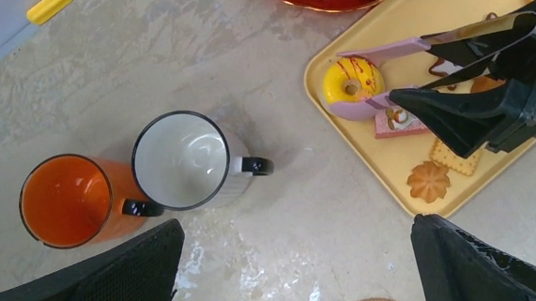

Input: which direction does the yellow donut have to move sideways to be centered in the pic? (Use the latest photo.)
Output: Left
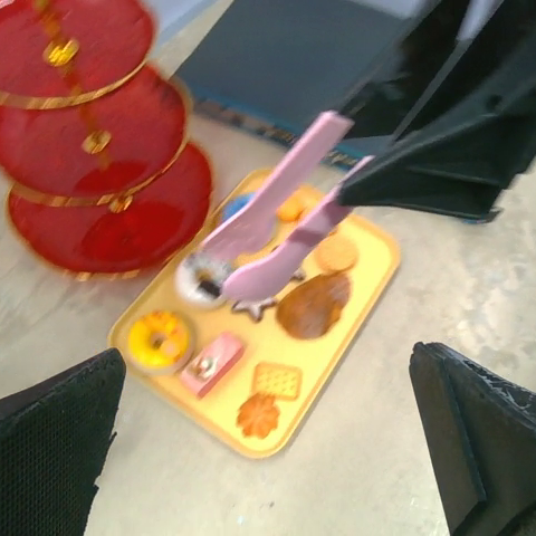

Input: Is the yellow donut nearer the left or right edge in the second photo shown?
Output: Left
